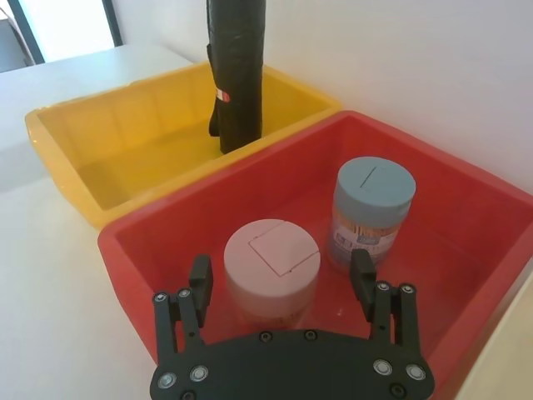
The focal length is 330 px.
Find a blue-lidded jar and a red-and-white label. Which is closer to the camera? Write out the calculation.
Blue-lidded jar: pixel (372, 209), depth: about 19.5 cm
Red-and-white label: pixel (222, 96), depth: about 30.3 cm
Compare the depths: 19.5 < 30.3
Closer to the camera: blue-lidded jar
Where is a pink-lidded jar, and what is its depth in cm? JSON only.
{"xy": [272, 267], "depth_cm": 15.9}
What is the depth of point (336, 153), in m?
0.312
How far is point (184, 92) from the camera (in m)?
0.365
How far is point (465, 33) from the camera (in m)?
0.248
